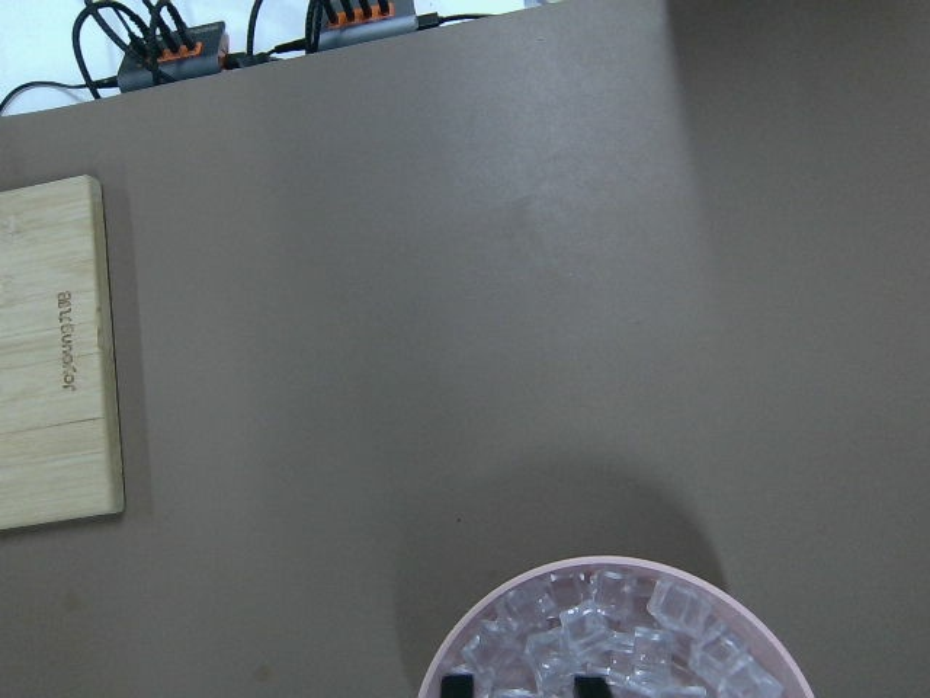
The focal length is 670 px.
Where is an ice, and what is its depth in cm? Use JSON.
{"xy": [679, 610], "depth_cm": 35.0}
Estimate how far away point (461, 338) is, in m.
0.450
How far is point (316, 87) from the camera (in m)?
0.487
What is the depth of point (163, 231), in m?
0.486
